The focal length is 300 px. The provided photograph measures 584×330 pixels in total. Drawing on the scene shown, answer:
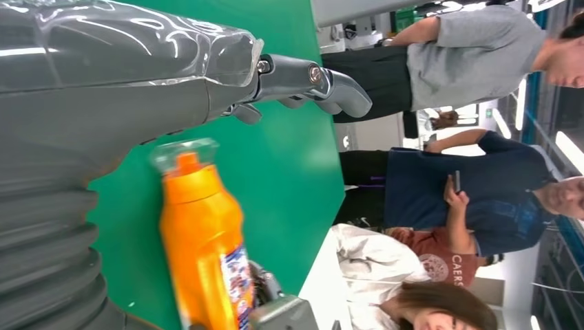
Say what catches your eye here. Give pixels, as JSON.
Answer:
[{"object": "bottle", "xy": [202, 240]}]

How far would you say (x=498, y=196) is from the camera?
1084mm

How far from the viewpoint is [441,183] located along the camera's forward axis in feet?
3.75
